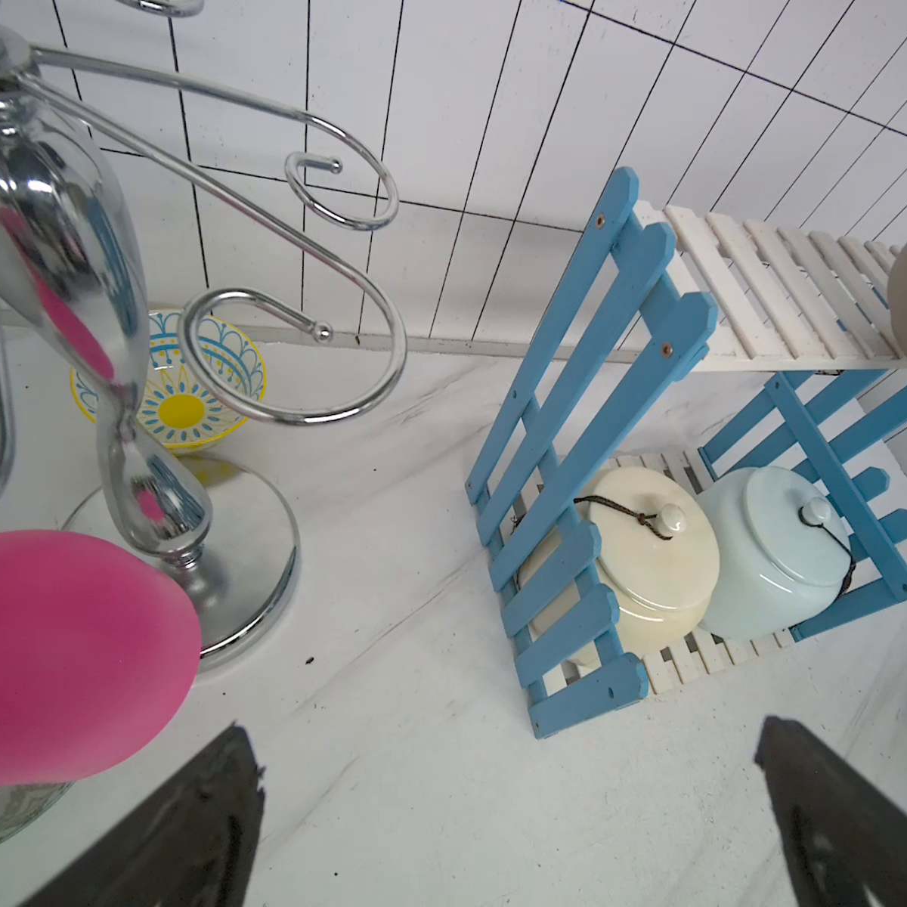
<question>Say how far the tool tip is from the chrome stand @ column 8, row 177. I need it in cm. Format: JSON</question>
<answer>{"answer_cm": 18.3}</answer>
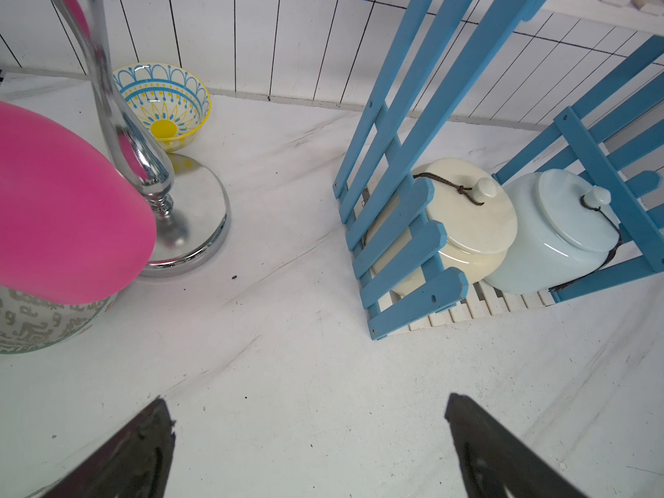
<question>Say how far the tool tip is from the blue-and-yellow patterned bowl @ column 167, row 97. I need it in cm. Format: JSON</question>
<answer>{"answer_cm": 40.6}</answer>
